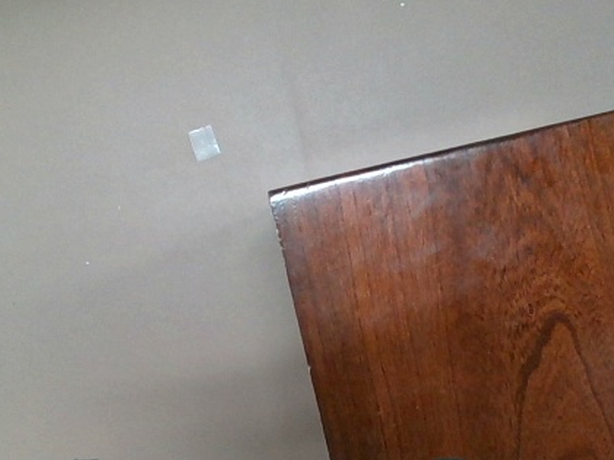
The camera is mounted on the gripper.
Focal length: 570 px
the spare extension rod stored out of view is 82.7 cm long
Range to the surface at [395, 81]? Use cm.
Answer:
55.9
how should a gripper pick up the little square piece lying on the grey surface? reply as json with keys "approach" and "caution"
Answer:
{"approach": "come down from above and pinch or lift it by an edge", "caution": "it looks thin and flat, and it may be stuck down, so go gently"}
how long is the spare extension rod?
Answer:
82.7 cm
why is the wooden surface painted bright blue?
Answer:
it isn't blue, it's reddish brown
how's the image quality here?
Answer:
it's a bit soft and grainy, but the main shapes are still easy to make out.
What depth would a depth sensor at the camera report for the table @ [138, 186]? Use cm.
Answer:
55.4
